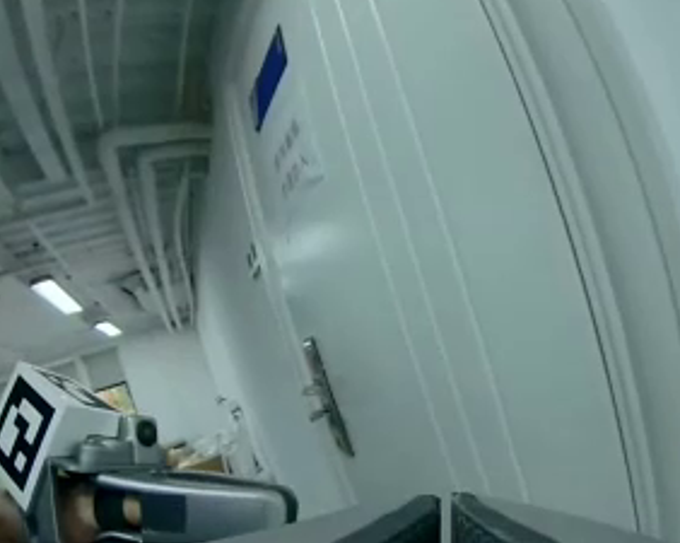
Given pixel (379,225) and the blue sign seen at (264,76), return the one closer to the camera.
Pixel (379,225) is closer to the camera.

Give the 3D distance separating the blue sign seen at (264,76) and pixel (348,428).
About 102.2 cm.

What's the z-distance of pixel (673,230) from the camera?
19.8 cm.

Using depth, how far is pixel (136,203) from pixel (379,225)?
They're about 235.0 cm apart.

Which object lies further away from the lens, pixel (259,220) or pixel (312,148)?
That's pixel (259,220).

